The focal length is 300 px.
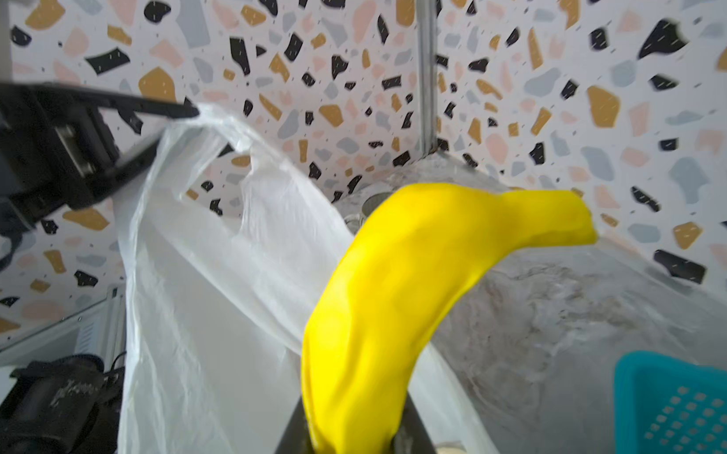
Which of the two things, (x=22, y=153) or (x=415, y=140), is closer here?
(x=22, y=153)

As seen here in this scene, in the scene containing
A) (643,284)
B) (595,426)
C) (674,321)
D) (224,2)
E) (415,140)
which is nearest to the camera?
(595,426)

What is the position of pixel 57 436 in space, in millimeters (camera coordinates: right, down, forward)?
(-307, 196, 288)

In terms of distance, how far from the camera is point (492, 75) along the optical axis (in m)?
0.57

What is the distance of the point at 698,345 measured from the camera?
1.223 ft

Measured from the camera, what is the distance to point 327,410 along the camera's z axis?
62mm

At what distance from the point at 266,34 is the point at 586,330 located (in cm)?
66.7

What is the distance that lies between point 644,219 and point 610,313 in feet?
0.52

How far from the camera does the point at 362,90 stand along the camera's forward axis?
2.176 feet

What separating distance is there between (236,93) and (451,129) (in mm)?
495

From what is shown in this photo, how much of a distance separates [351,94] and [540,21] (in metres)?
0.36

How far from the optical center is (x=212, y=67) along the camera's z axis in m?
0.51

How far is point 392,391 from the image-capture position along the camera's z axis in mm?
64

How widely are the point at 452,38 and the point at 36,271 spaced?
2.971ft

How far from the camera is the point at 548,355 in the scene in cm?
38.9

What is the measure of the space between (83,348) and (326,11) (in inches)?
28.55

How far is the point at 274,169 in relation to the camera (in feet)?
0.66

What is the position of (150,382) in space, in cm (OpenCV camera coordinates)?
(-13.6, 9.2, 18.5)

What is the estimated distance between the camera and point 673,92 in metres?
0.37

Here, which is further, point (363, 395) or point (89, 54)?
point (89, 54)

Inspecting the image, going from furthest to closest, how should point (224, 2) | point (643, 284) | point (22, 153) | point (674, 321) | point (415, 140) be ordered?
point (415, 140)
point (224, 2)
point (643, 284)
point (674, 321)
point (22, 153)

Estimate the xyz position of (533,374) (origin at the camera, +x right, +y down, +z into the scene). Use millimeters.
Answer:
(211, 171, 376)
